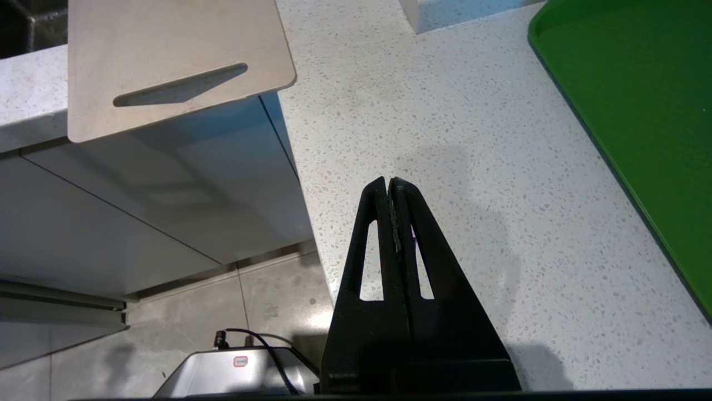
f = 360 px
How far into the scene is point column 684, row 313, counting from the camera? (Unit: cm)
27.8 cm.
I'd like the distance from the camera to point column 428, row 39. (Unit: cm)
39.2 cm.
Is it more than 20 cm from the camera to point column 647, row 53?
Yes.
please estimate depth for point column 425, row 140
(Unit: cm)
34.8 cm.
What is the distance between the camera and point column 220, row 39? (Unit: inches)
16.1 in.
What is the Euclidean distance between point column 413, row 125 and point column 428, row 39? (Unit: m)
0.111 m.
